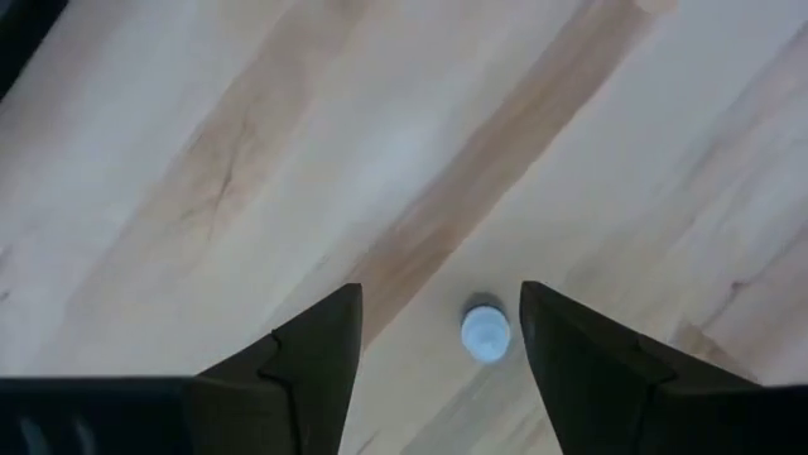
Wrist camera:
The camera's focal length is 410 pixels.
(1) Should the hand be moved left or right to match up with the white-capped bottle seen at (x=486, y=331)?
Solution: From the hand's current position, the white-capped bottle seen at (x=486, y=331) is to the right.
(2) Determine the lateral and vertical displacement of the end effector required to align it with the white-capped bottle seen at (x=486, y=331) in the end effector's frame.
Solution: To center the white-capped bottle seen at (x=486, y=331) on the tool axis, the gripper moves 0.021 meters to the right and 0.036 meters down.
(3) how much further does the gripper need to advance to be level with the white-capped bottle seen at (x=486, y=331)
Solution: The fingertips would draw even with the white-capped bottle seen at (x=486, y=331) after a forward move of 0.040 meters.
